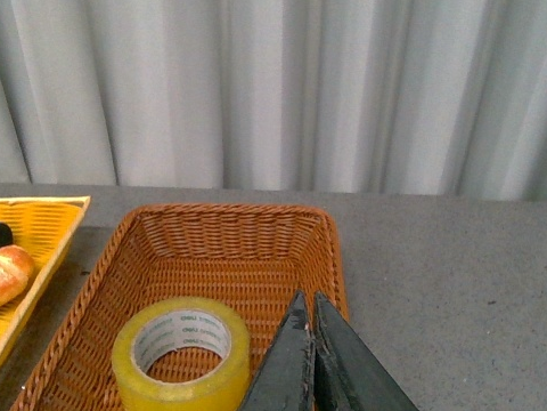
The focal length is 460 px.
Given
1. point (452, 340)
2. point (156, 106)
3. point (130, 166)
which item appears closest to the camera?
point (452, 340)

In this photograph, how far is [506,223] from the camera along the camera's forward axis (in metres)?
0.655

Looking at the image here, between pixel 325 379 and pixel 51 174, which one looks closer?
pixel 325 379

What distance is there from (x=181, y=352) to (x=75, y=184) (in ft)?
1.373

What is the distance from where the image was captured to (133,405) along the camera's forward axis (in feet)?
1.104

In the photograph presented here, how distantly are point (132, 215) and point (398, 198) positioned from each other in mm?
405

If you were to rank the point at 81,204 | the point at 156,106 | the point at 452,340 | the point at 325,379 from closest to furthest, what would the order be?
the point at 325,379 < the point at 452,340 < the point at 81,204 < the point at 156,106

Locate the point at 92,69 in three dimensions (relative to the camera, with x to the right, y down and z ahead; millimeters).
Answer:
(-256, -193, 631)

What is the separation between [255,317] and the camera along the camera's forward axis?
1.523ft

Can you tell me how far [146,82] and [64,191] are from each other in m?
0.226

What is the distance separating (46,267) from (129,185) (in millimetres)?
296

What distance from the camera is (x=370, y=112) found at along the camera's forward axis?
66.6 cm

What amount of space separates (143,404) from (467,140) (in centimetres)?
59.8

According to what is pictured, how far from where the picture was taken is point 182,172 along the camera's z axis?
709 mm

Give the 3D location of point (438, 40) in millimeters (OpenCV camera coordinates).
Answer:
(222, -223, 614)

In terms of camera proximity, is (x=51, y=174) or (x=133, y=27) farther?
(x=51, y=174)

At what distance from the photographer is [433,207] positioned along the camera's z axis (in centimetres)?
69.0

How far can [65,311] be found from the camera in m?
0.480

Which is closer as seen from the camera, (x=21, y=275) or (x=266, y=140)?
(x=21, y=275)

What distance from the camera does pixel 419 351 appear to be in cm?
44.7

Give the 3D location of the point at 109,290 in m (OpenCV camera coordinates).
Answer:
(-0.162, 0.084, 0.444)

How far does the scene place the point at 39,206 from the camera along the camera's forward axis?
1.823ft

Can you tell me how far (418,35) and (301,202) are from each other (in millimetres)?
287
